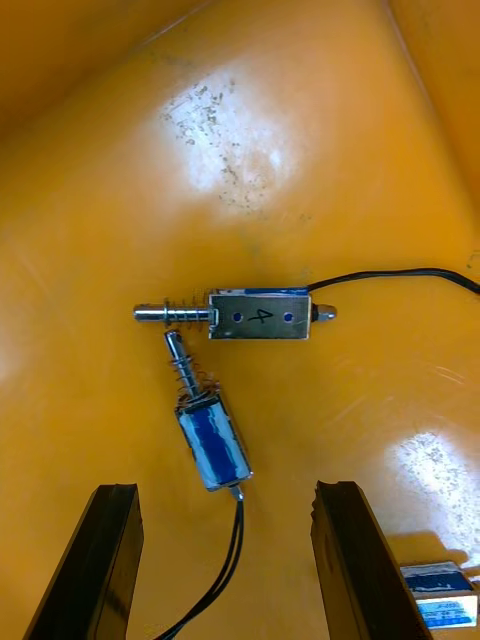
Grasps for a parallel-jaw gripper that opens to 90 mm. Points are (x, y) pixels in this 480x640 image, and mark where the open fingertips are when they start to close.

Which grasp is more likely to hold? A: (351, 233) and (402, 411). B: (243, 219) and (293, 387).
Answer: B

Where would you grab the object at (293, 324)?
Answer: [[144, 401], [338, 352]]

